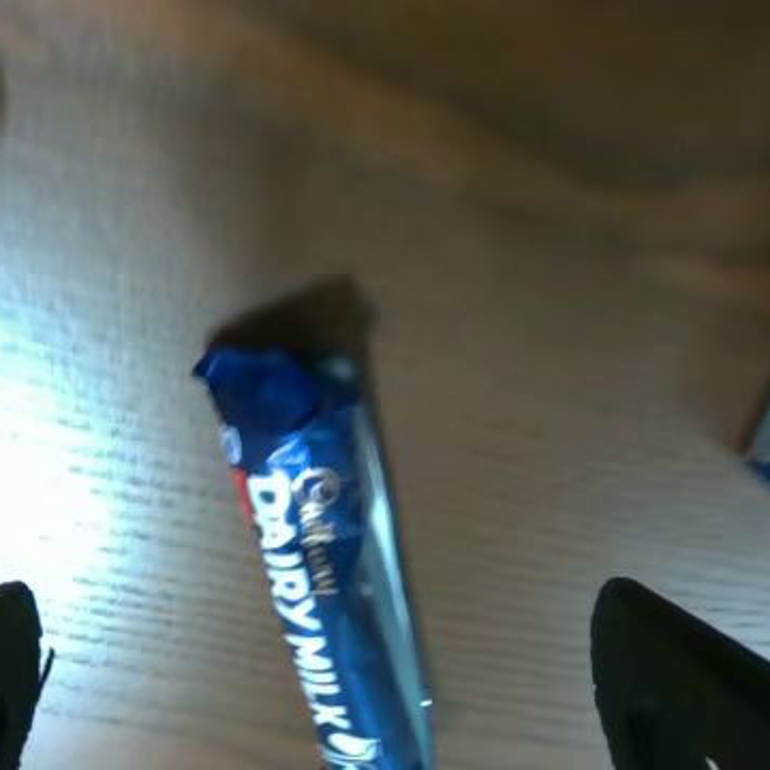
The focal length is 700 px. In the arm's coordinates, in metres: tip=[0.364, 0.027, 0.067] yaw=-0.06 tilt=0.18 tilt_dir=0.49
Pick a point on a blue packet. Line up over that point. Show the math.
Blue packet: at (300, 437)
Where the gripper would land: (265, 459)
Error right in the image ≈ 0.007 m
Error up in the image ≈ 0.004 m
Image right, in the arm's axes = (cos(yaw), sin(yaw)) = (cos(-0.06), sin(-0.06)) = (0.998, -0.060)
Image up, in the arm's axes = (-sin(yaw), cos(yaw)) = (0.060, 0.998)
Move = error right × image right + error up × image up = 0.007 × (0.998, -0.060) + 0.004 × (0.060, 0.998) = (0.007, 0.004) m
New position = tip + move = (0.364, 0.027) + (0.007, 0.004) = (0.371, 0.031) m
Length of the move = √(0.007² + 0.004²) = 0.008 m
Lined up to begin with (within 0.02 m)? 0.008 < 0.02, so yes
